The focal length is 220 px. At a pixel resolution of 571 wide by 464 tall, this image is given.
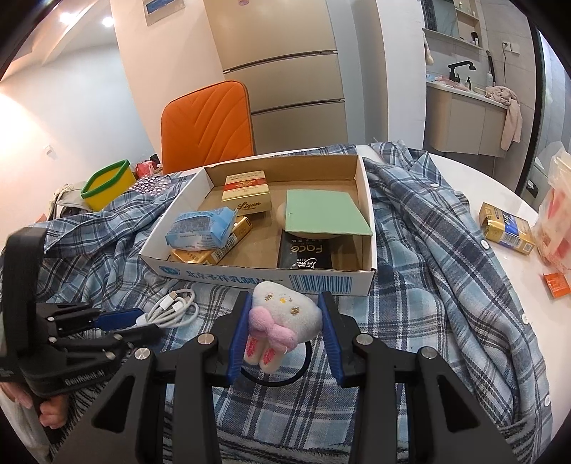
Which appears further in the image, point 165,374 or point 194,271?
point 194,271

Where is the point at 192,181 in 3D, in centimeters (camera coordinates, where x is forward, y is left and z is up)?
(29.8, 13.8, 8.8)

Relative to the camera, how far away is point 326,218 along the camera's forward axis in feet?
0.594

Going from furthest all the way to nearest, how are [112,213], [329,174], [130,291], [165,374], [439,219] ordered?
[112,213] > [329,174] > [130,291] > [439,219] > [165,374]

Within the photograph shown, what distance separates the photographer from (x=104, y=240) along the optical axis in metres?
0.256

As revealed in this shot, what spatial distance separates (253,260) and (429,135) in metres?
1.406

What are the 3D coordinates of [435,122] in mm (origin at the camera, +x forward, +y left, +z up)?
(927, -888, 695)

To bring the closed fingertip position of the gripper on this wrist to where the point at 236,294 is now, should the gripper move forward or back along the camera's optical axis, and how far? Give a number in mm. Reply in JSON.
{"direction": "forward", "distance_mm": 68}

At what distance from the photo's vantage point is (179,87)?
3.778ft

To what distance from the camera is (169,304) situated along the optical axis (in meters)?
0.187

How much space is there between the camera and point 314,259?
18.6 cm

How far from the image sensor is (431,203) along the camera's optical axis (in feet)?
0.632

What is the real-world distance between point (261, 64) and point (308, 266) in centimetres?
96.8

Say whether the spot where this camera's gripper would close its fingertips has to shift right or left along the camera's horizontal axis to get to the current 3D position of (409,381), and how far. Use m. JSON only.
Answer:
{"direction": "right", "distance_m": 0.047}

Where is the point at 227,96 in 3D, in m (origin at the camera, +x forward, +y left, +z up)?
(0.406, 0.130, 0.327)

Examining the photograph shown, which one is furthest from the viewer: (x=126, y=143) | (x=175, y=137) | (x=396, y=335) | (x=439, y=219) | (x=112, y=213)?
(x=126, y=143)

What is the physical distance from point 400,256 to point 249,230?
0.169m

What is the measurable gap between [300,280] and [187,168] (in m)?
0.559

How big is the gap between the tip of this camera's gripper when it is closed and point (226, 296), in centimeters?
8.9

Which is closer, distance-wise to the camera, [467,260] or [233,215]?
[467,260]

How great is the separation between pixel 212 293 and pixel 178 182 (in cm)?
30.5

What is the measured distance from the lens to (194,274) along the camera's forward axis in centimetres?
20.2

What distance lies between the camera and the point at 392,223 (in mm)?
225

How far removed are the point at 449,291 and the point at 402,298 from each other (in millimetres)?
45

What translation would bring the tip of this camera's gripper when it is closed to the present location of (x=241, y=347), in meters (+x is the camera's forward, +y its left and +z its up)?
(-0.044, 0.020, -0.009)

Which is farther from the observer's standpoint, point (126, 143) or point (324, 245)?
point (126, 143)

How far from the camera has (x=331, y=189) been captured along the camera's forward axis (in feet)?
0.922
